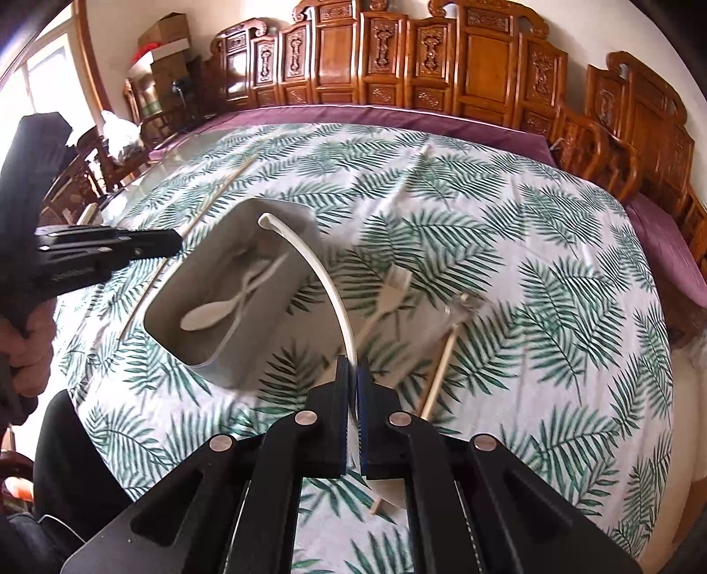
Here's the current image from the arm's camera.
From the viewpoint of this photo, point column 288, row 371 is 24 cm away.
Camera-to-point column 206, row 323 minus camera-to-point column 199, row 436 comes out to 5 cm.
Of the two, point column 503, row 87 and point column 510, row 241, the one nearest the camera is point column 510, row 241.
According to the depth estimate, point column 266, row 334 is 25 cm from the camera.
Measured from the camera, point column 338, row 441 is 7 cm away.
